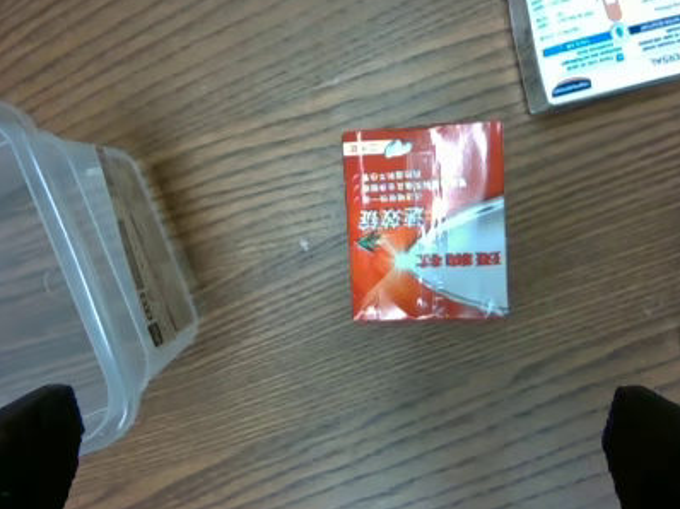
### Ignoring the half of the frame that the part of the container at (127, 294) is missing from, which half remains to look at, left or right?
left

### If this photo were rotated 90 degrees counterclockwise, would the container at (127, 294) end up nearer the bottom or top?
bottom

